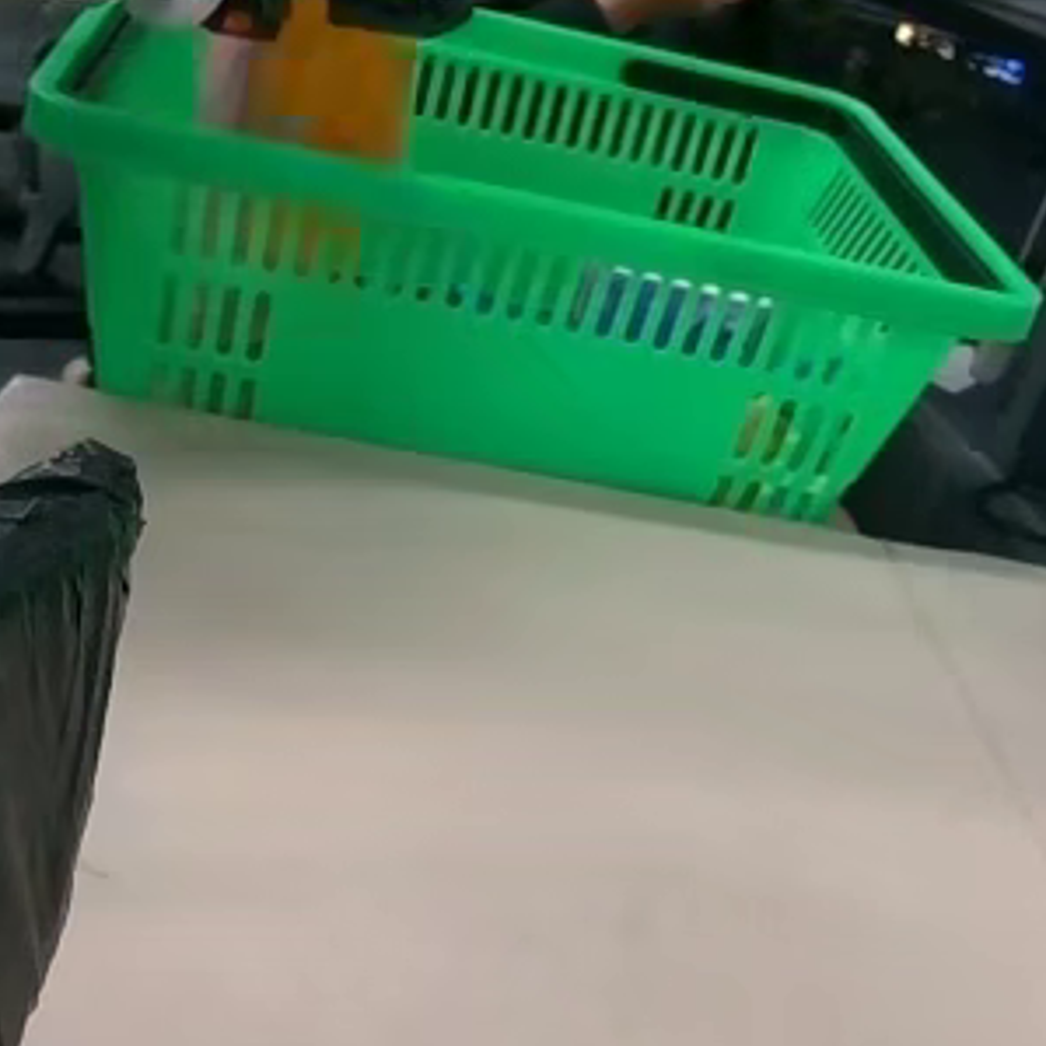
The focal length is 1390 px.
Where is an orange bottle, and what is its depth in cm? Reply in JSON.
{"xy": [306, 82], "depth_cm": 55.6}
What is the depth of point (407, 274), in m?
0.545
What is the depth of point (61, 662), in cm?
8.4
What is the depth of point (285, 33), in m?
0.544
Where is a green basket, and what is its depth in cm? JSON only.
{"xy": [509, 257], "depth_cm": 54.4}
